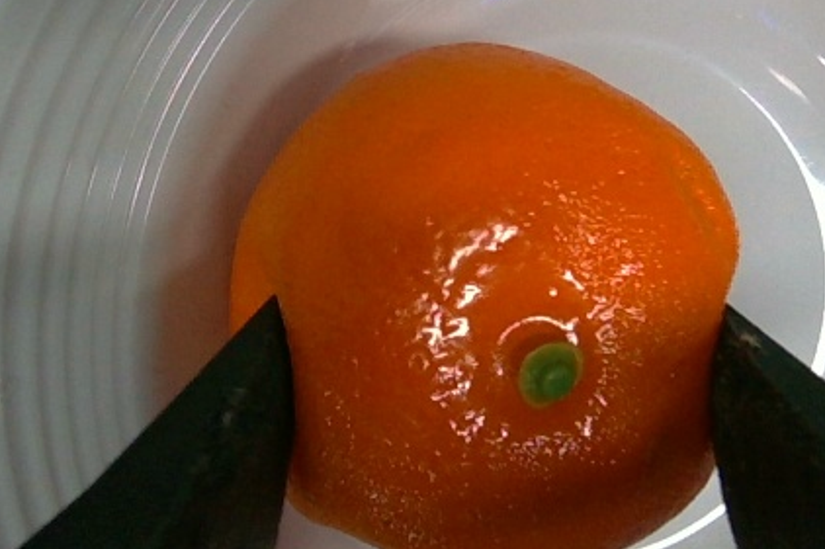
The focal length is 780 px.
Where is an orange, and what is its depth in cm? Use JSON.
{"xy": [493, 249], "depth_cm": 8.5}
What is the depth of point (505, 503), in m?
0.09
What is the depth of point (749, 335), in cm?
9.2
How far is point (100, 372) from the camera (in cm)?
11.1
